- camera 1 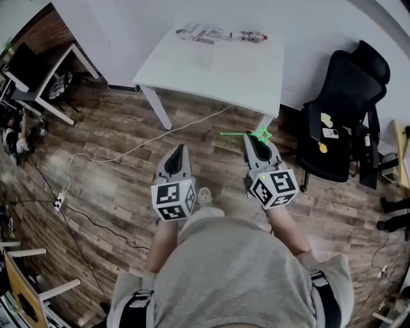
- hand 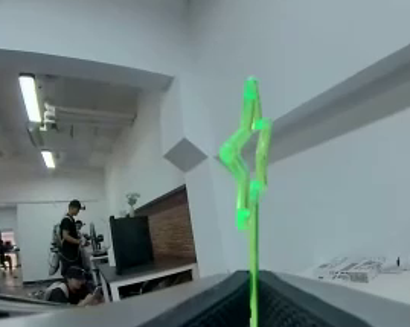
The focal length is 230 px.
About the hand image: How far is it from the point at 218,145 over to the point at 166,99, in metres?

0.63

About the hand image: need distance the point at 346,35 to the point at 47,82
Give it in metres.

3.92

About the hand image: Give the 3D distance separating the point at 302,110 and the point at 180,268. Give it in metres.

1.63

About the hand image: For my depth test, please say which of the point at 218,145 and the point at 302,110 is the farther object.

point at 218,145

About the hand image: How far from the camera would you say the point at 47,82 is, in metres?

3.19

